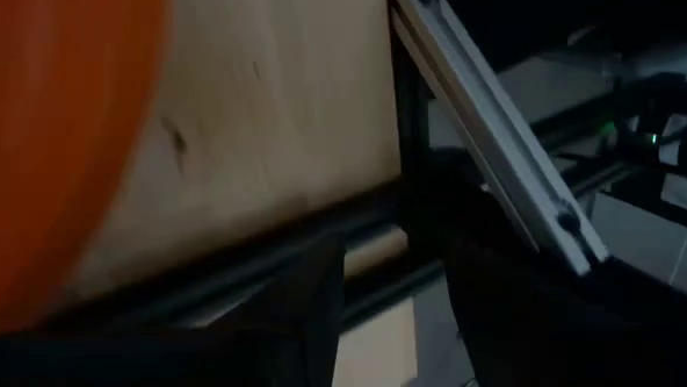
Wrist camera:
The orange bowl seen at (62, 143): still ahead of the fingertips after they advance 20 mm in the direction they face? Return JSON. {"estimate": true}
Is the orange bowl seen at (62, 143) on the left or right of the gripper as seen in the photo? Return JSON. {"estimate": "left"}
